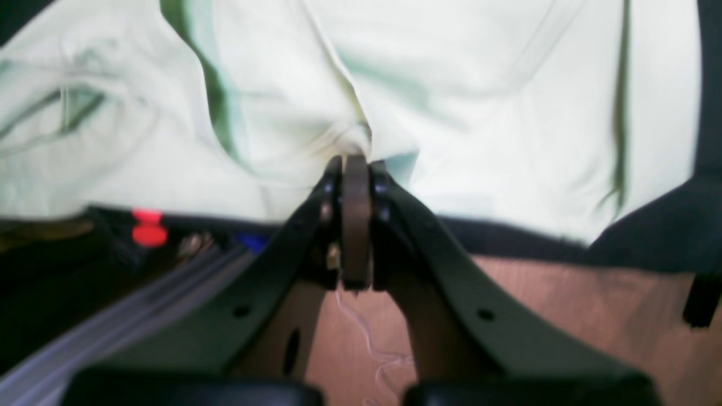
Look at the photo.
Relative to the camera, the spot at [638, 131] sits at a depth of 15.6cm.
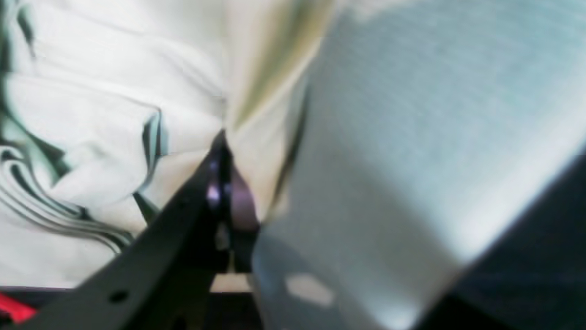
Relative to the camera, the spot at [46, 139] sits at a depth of 12.7cm.
